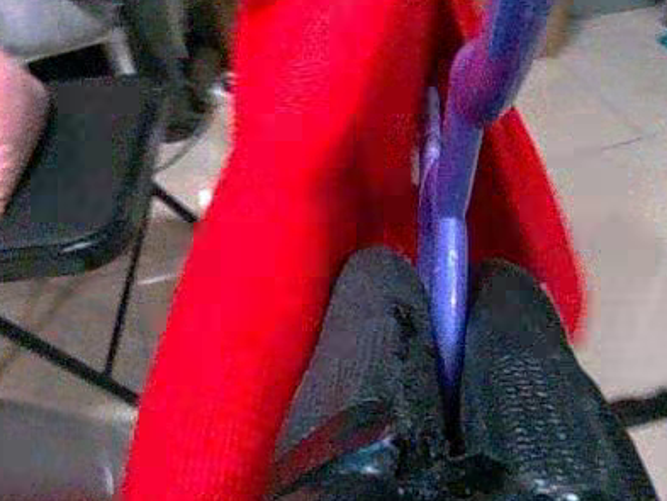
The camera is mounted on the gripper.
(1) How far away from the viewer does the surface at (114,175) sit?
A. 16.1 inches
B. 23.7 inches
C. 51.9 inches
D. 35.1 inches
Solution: D
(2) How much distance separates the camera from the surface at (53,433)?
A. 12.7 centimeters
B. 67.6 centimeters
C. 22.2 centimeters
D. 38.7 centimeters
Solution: D
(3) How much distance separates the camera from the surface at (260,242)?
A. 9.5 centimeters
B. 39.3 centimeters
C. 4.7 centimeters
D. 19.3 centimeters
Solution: A
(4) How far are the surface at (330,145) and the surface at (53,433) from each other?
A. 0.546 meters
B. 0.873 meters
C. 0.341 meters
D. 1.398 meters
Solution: C
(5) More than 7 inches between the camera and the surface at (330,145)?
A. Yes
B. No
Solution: B
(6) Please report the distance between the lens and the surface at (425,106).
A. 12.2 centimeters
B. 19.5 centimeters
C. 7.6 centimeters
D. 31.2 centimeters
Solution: A
